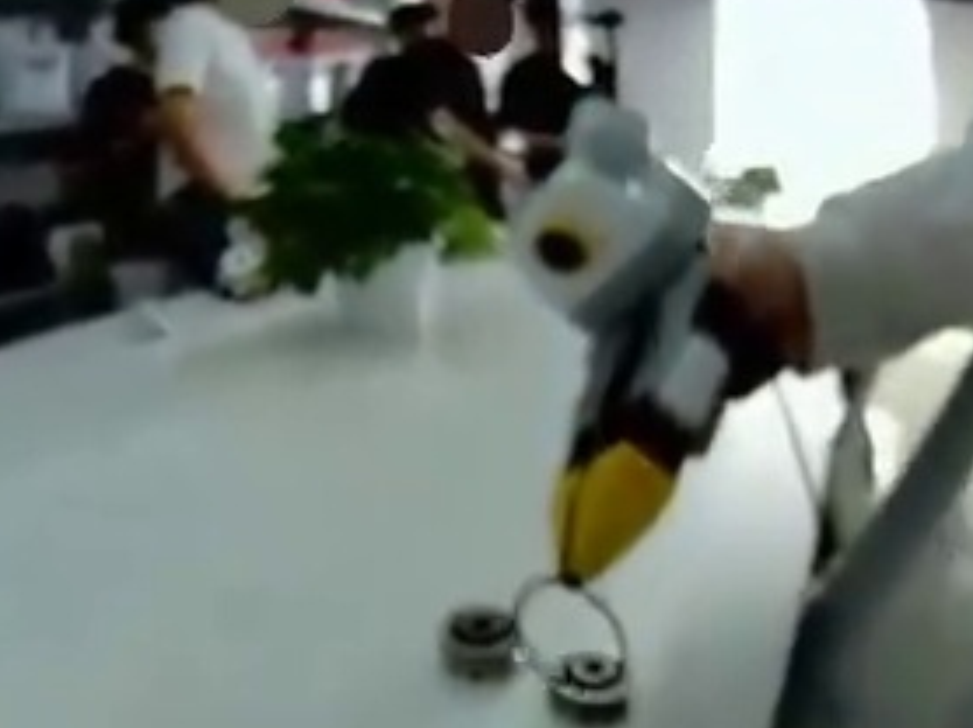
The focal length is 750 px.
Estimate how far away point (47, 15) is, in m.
2.248
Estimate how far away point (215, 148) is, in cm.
158.7
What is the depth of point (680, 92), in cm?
477.5
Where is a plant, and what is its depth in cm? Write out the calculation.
Position in the image: (348, 197)
Edge pixels: (248, 220), (460, 170)
Span in pixels = sqrt((460 - 248)^2 + (220 - 170)^2) = 218 px
True span ≈ 29.1 cm
Depth = focal length * true span / span in pixels = 750 * 29.1 / 218 = 100.1 cm
